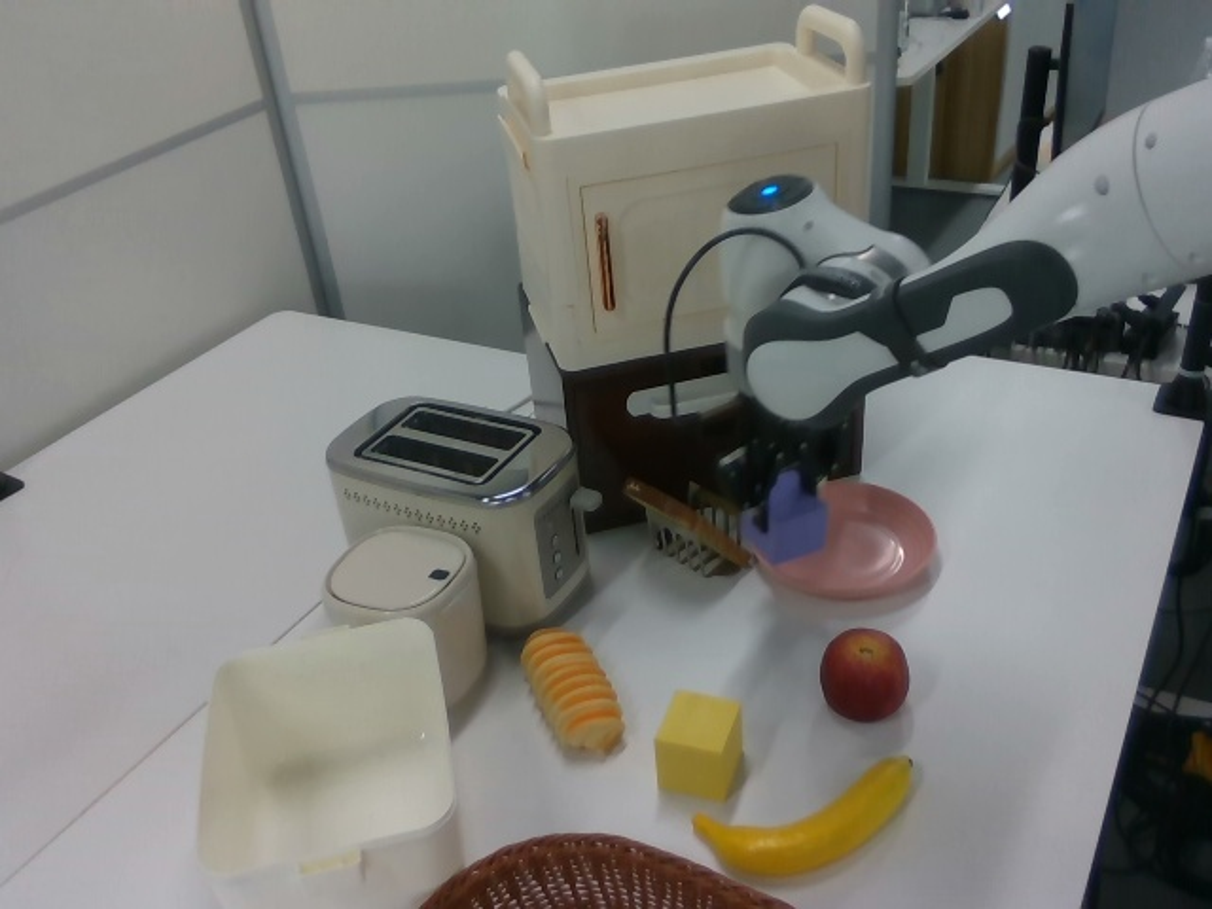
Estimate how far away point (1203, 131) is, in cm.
63.1
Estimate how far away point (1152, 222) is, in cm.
66.1
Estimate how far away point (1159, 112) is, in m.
0.661
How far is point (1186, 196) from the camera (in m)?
0.642
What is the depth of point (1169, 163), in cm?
64.5
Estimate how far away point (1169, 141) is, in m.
0.646
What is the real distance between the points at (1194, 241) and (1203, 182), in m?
0.036
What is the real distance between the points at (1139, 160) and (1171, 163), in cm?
2.0
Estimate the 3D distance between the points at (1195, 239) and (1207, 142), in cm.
5.4
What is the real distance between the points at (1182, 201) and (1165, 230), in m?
0.020
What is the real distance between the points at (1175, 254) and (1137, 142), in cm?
6.8
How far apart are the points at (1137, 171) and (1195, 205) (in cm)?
3.9
